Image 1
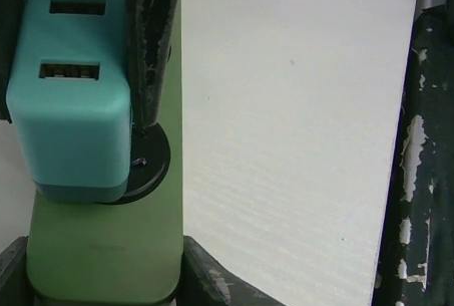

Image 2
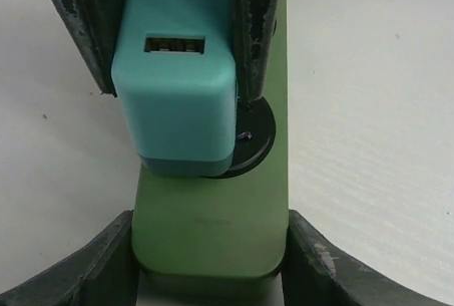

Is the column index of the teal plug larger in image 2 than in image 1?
Yes
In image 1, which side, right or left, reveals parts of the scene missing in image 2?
Right
